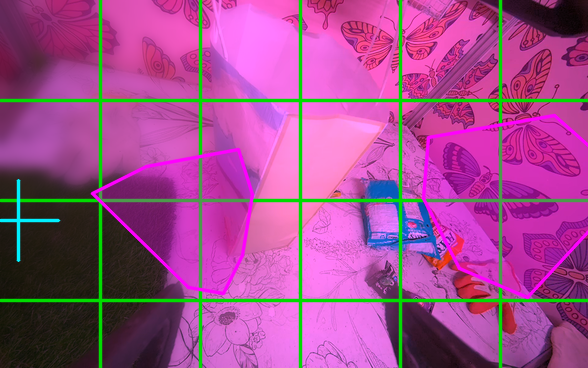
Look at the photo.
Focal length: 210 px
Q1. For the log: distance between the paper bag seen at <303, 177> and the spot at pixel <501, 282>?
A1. Approx. 62.5 centimetres.

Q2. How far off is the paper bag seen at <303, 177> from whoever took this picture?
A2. Approx. 22.6 centimetres.

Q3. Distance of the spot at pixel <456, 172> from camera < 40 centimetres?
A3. No.

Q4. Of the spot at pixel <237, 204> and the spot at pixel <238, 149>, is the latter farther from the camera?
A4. No.

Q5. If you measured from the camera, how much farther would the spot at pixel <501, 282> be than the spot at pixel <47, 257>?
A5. Approx. 24.6 centimetres.

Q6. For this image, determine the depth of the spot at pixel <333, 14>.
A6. Approx. 53.7 centimetres.

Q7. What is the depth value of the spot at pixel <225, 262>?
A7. Approx. 33.3 centimetres.

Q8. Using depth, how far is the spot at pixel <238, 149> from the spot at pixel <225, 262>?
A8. Approx. 20.6 centimetres.

